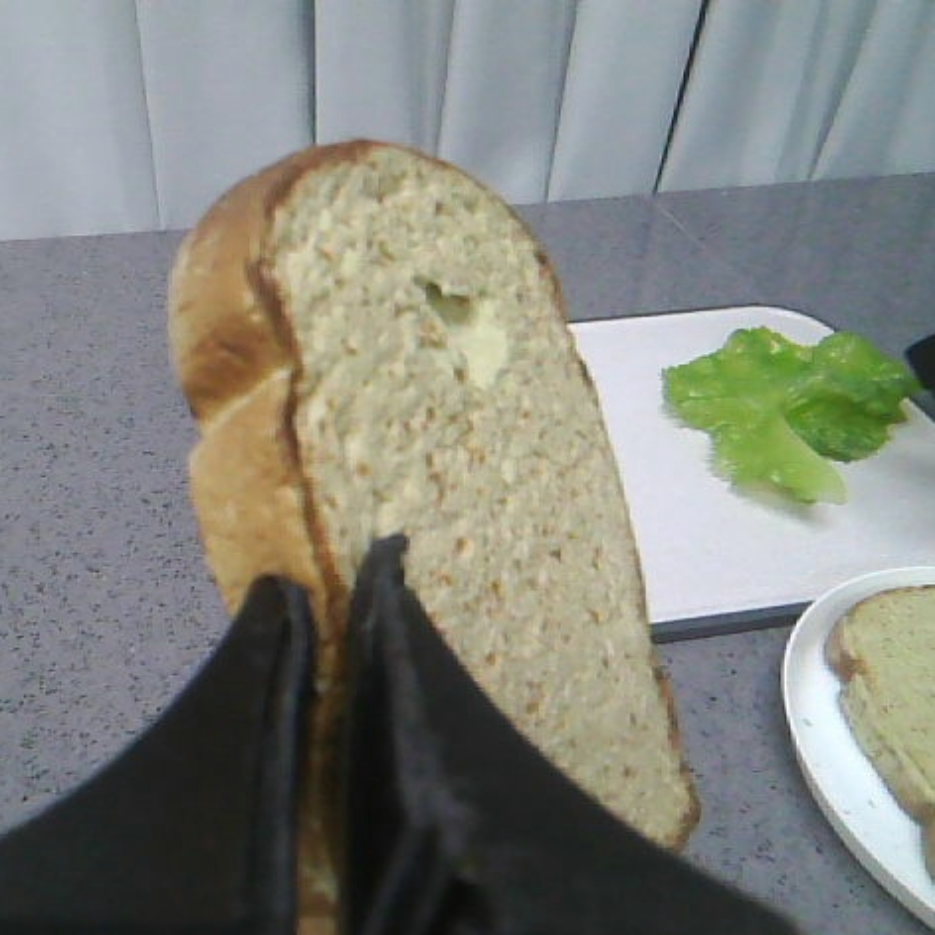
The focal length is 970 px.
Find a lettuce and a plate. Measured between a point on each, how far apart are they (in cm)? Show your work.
Lettuce: pixel (783, 407), depth ≈ 51.2 cm
Plate: pixel (858, 803), depth ≈ 35.4 cm
Offset across the image ≈ 15.4 cm
Depth offset = 51.2 - 35.4 = 15.8 cm
Total distance = sqrt(offset across the image^2 + depth offset^2) = sqrt(15.4^2 + 15.8^2) = 22.1 cm
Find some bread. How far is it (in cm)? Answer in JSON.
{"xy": [902, 648], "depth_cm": 38.5}
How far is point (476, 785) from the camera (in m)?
0.077
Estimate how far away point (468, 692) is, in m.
0.095
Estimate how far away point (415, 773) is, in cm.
8.0
